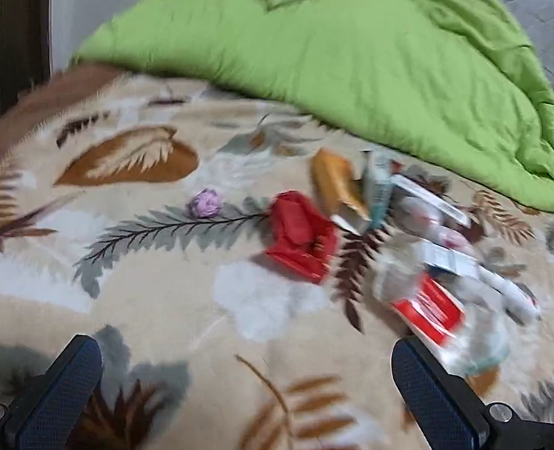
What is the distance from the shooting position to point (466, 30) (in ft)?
2.175

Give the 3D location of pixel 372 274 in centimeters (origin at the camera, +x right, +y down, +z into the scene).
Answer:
(9.4, 4.8, 32.8)

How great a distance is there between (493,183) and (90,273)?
0.685 metres

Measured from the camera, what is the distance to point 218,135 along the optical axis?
1.445ft

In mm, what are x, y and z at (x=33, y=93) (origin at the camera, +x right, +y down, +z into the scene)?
(-388, -220, 427)

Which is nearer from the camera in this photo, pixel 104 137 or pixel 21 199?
pixel 21 199

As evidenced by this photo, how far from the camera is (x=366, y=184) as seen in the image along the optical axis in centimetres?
35.6

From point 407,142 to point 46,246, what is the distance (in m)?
0.562

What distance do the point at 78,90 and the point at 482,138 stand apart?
77.4cm

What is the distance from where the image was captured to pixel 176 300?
0.243m

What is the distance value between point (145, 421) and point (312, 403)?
0.358 feet

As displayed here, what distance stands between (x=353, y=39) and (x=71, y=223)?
0.557 metres

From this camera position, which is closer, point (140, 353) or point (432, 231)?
point (140, 353)

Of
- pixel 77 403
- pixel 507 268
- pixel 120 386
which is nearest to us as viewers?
pixel 77 403

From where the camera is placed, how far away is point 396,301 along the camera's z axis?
0.271 metres

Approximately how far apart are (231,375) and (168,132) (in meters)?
0.301

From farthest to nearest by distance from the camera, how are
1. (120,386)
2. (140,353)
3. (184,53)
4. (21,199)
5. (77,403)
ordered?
(184,53) > (21,199) > (140,353) > (120,386) > (77,403)

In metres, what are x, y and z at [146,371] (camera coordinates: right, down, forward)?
(-0.082, 0.094, 0.196)

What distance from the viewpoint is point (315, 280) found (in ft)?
0.936

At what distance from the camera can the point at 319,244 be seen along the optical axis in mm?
300

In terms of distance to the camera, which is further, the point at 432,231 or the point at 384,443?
the point at 432,231

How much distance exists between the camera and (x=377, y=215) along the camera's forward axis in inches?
14.43

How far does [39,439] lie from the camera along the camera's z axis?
0.058 meters
